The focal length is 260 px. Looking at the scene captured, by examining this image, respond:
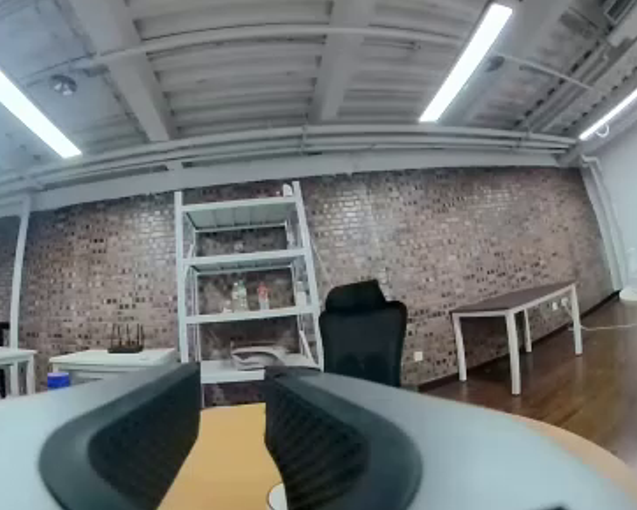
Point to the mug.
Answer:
(277, 500)

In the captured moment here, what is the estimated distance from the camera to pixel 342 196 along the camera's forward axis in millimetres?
2814

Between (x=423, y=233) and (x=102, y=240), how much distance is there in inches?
133.61

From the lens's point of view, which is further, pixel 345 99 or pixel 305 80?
pixel 345 99

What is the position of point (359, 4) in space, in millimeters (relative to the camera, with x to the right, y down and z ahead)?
(367, -1501, 1295)

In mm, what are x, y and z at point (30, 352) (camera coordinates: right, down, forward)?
(-2118, 847, 1217)

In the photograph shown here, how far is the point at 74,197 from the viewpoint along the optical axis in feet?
6.853

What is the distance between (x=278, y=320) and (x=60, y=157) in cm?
298.0

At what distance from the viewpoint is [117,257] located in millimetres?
2118

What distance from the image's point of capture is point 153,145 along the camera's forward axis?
1930mm

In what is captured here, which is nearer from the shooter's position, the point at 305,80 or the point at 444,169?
the point at 305,80

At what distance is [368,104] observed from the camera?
8.830ft

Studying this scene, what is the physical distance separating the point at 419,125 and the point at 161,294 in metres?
3.065

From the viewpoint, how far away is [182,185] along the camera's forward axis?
243.5cm

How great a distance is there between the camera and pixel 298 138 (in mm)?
2420

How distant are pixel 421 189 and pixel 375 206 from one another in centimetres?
65.3

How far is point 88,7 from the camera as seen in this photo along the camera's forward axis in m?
0.699
